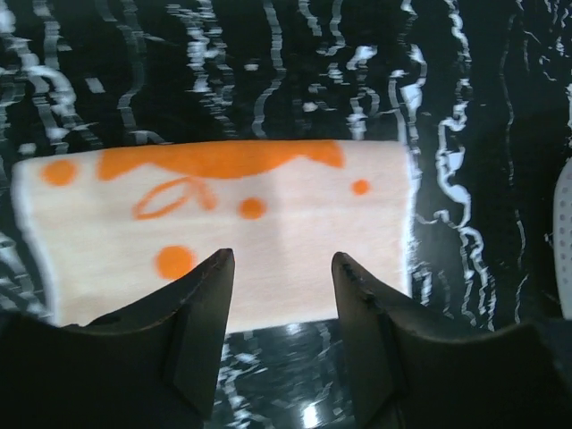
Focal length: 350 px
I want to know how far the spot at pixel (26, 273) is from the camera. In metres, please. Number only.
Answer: 0.232
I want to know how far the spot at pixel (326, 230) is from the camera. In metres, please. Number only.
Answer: 0.241
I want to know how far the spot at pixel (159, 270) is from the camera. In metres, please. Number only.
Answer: 0.232
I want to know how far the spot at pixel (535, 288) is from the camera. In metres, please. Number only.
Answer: 0.309
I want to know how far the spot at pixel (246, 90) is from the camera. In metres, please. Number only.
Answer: 0.240
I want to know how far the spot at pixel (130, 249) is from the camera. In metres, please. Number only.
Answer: 0.224
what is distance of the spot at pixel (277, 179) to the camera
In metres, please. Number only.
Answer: 0.228
